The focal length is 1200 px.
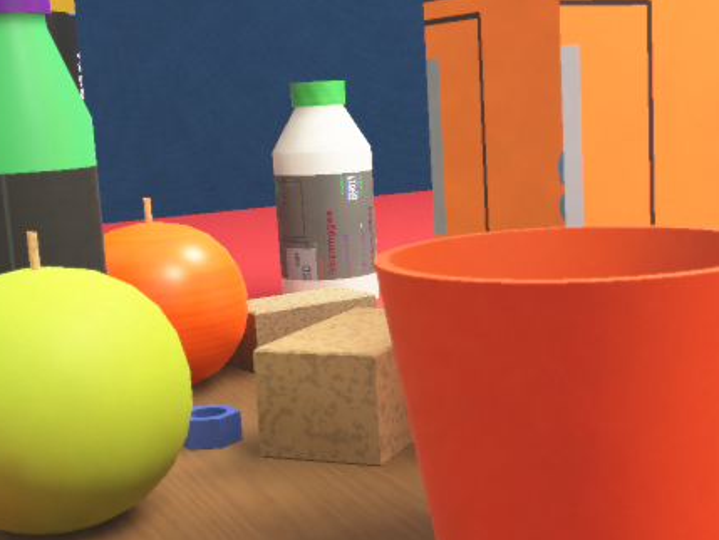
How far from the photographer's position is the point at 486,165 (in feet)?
1.18

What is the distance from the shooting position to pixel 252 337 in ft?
1.66

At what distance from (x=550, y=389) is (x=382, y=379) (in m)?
0.16

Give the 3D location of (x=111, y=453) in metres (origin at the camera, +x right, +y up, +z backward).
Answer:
(-0.062, -0.046, -0.305)

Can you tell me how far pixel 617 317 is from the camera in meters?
0.21

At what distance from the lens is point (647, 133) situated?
1.105 ft

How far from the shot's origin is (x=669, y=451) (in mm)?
219

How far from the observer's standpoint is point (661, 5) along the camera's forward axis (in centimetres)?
33.4

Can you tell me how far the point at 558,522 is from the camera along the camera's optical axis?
8.82 inches

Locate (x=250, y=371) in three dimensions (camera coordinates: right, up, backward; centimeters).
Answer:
(-4.6, -4.3, -51.2)

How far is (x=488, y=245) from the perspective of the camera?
287 millimetres

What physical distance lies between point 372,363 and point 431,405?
0.426ft

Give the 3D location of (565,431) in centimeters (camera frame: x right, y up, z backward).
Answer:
(3.8, -3.0, -21.8)

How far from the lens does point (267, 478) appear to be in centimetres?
36.5
